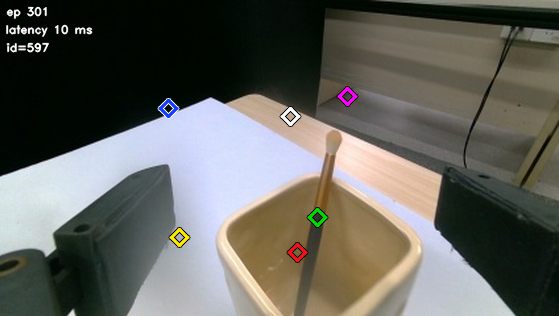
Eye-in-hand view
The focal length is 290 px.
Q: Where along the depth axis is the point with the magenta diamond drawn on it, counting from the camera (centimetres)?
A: 202.9 cm.
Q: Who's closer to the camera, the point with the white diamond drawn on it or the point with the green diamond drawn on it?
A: The point with the green diamond drawn on it.
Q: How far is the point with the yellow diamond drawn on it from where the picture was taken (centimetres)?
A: 28.7 cm.
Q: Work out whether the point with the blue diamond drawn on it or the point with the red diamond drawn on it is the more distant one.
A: The point with the blue diamond drawn on it.
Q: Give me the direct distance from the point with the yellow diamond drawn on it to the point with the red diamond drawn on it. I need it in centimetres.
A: 14.1 cm.
